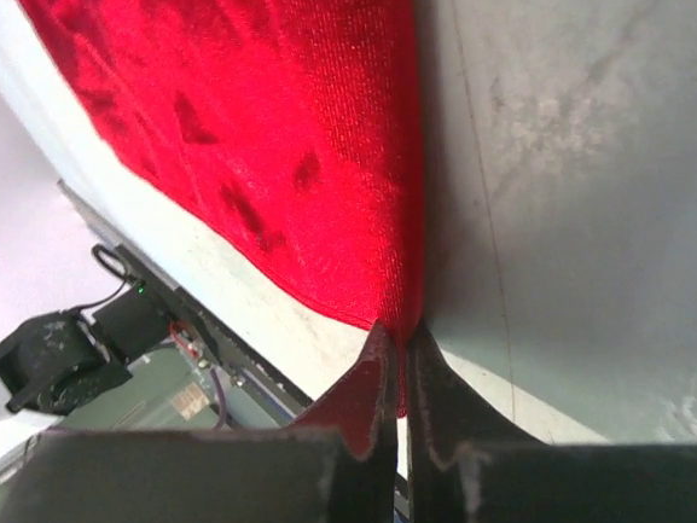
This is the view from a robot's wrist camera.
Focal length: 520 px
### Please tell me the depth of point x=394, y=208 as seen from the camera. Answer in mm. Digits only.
111

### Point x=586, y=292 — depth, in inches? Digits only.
3.5

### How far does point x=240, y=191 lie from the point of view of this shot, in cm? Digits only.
18.3

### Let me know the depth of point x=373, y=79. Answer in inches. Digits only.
3.8

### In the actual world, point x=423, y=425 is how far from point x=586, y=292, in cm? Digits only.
3.8

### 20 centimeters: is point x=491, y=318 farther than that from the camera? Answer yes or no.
No

